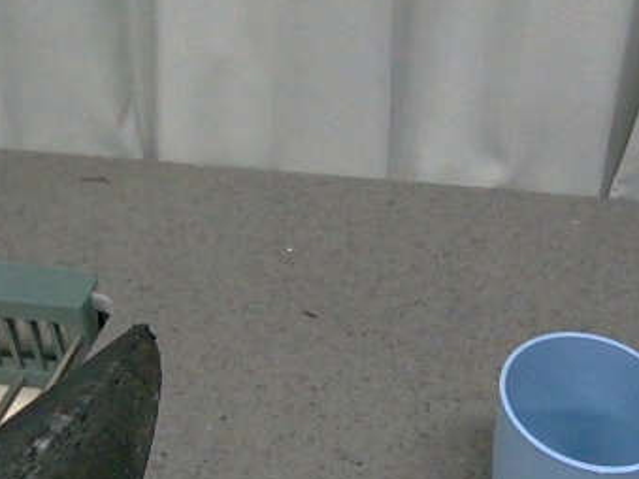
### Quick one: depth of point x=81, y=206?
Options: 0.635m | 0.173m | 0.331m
0.635m

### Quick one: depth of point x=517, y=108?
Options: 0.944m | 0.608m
0.608m

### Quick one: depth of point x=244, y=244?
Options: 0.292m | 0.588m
0.588m

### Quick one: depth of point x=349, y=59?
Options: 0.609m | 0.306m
0.609m

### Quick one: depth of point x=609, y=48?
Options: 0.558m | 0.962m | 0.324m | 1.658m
0.558m

